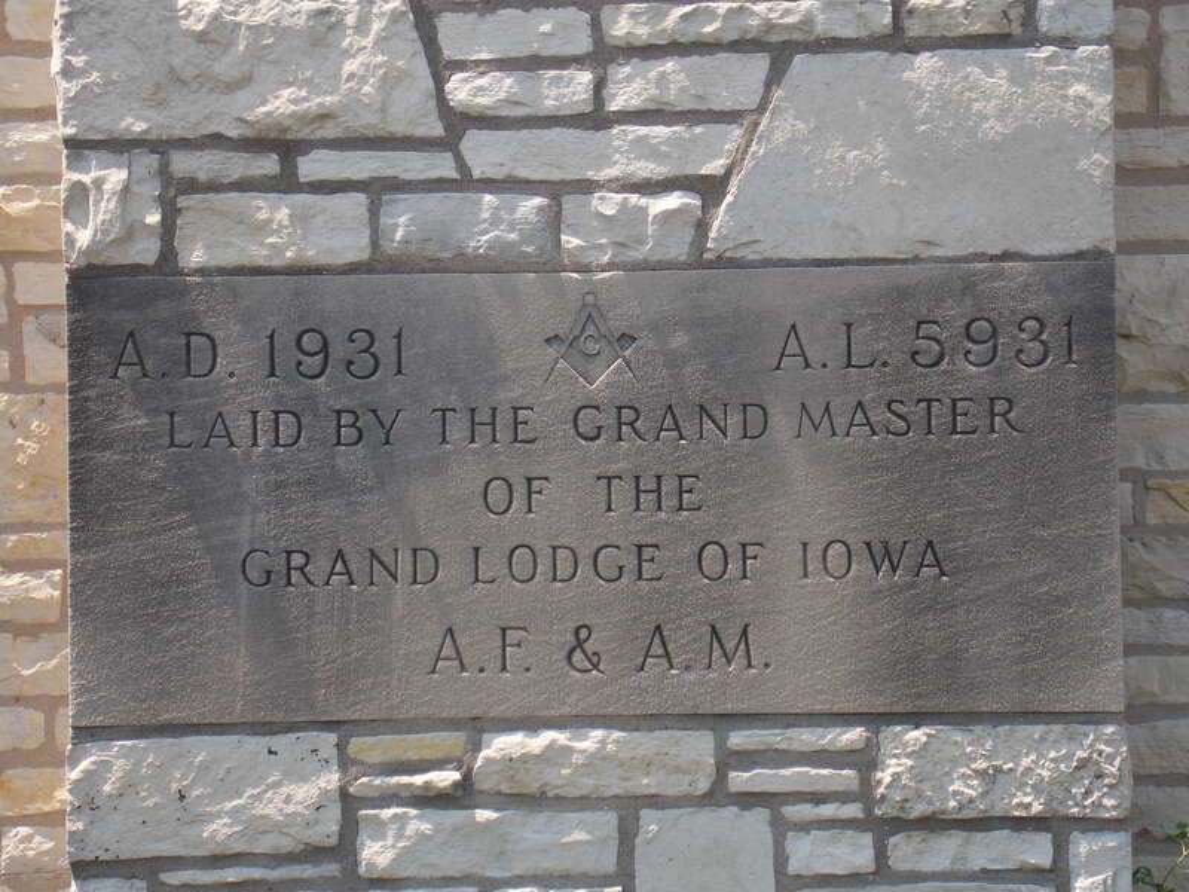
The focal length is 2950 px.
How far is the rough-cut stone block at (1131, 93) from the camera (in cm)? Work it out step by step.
Edges: (1133, 66), (1133, 114)
Real size ≈ 5.4 cm
Size in the image = 114 − 66 = 48 px
Depth = focal length × real size ÷ size in the image = 2950 × 5.4 ÷ 48 = 331.9 cm
